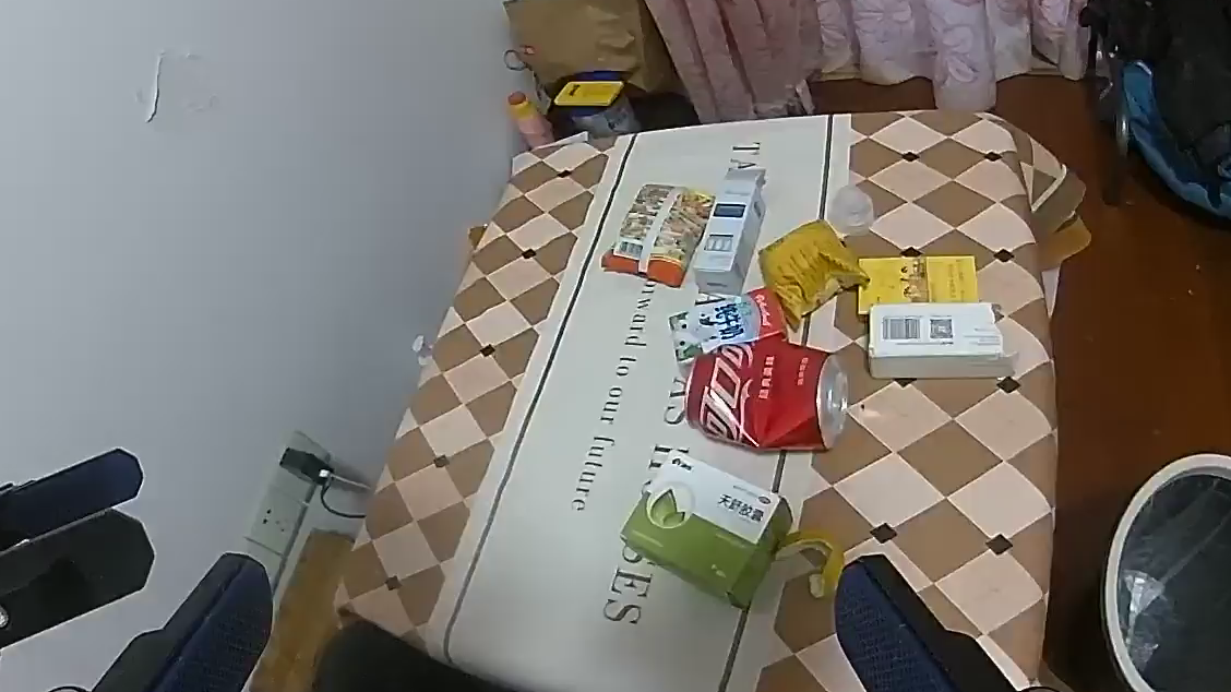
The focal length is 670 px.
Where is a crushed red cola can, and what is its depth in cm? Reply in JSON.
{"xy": [760, 401], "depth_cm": 44.6}
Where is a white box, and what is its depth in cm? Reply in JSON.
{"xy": [936, 341], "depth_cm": 41.0}
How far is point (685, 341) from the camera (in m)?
0.509
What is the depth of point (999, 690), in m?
0.070
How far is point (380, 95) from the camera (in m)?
1.042
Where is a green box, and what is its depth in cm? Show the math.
Position in the image: (705, 533)
Opposite edges: (682, 578), (733, 475)
Apparent size = √((733 − 682)² + (578 − 475)²) = 115 px
True size ≈ 7.1 cm
Depth = focal length × true size ÷ apparent size = 670 × 7.1 ÷ 115 = 41.4 cm
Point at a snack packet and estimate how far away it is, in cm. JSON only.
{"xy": [658, 233], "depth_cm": 58.8}
